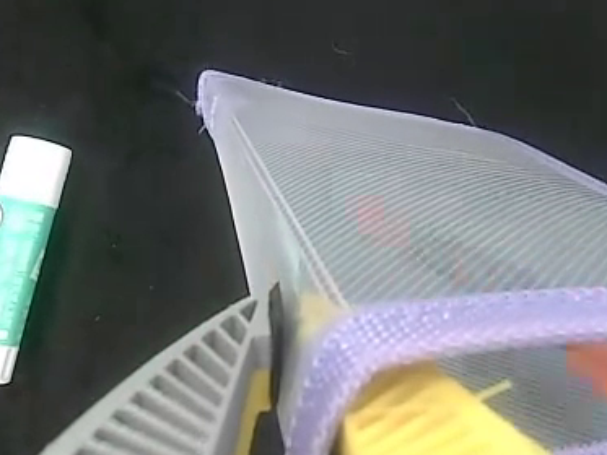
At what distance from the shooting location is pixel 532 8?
30.4cm

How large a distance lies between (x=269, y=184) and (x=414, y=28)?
14.5cm

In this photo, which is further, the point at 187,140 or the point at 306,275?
the point at 187,140

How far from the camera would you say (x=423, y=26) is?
29.6 cm

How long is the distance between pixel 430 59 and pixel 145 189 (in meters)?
0.124

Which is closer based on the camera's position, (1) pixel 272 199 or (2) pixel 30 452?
(1) pixel 272 199

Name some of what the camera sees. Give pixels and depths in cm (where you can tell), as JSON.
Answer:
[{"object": "pouch", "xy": [516, 229]}, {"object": "glue stick", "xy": [12, 260], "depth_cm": 25.8}]

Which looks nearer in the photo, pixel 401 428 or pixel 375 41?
pixel 401 428

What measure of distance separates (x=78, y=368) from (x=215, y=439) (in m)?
0.192

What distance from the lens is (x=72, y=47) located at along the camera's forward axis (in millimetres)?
274

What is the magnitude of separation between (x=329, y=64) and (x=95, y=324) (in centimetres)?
13.1

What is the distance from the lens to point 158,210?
279mm

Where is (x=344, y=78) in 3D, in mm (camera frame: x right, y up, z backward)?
(16, 59, -291)

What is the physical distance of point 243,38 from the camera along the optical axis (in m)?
0.284

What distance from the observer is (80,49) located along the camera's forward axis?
0.275 m

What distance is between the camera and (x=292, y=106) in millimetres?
257

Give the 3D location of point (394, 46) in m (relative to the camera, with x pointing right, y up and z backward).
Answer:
(0.037, 0.074, -0.294)

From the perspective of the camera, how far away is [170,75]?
0.918ft
